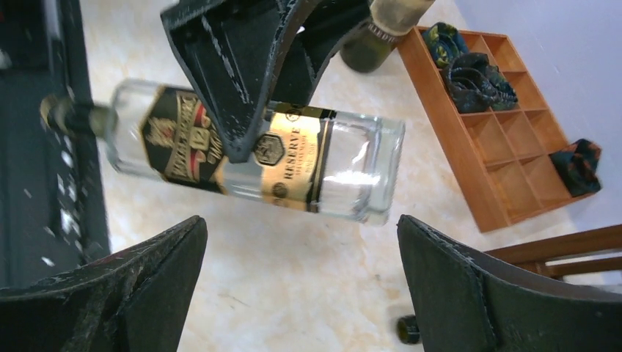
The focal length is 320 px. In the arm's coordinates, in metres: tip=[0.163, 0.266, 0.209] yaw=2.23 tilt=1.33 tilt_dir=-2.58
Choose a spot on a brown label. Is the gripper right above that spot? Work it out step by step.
Brown label: pixel (182, 143)
Going straight down, the gripper lands at: (226, 276)
Gap right in the image ≈ -0.059 m
Gap up in the image ≈ 0.059 m
Image right, in the arm's axes = (cos(yaw), sin(yaw)) = (cos(2.23), sin(2.23)) = (-0.612, 0.790)
Image up, in the arm's axes = (-sin(yaw), cos(yaw)) = (-0.790, -0.612)
Move = gap right * image right + gap up * image up = -0.059 * (-0.612, 0.790) + 0.059 * (-0.790, -0.612) = (-0.011, -0.083) m
New position = tip + move = (0.163, 0.266) + (-0.011, -0.083) = (0.152, 0.183) m
Distance to move = sqrt((-0.011)^2 + (-0.083)^2) = 0.084 m
Lined up (within 0.02 m)? 0.084 >= 0.02, so no
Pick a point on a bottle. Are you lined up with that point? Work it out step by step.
Bottle: pixel (320, 166)
Going straight down, the gripper lands at: (226, 276)
Gap right in the image ≈ 0.015 m
Gap up in the image ≈ 0.038 m
Image right, in the arm's axes = (cos(yaw), sin(yaw)) = (cos(2.23), sin(2.23)) = (-0.612, 0.790)
Image up, in the arm's axes = (-sin(yaw), cos(yaw)) = (-0.790, -0.612)
Move = gap right * image right + gap up * image up = 0.015 * (-0.612, 0.790) + 0.038 * (-0.790, -0.612) = (-0.039, -0.011) m
New position = tip + move = (0.163, 0.266) + (-0.039, -0.011) = (0.124, 0.255) m
Distance to move = sqrt((-0.039)^2 + (-0.011)^2) = 0.041 m
Lined up (within 0.02 m)? 0.041 >= 0.02, so no
